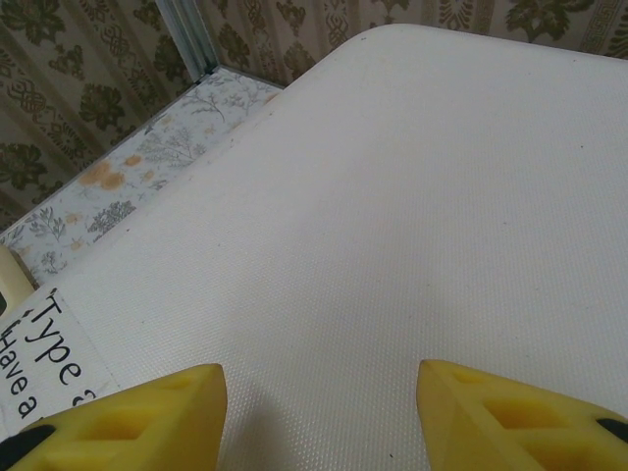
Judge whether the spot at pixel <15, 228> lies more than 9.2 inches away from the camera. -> Yes
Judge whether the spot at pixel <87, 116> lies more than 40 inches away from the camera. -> No
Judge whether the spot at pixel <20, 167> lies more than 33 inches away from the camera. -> No
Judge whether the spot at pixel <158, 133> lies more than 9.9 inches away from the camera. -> Yes
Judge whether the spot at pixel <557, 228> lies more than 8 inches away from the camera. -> No
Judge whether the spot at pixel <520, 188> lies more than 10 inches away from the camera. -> No
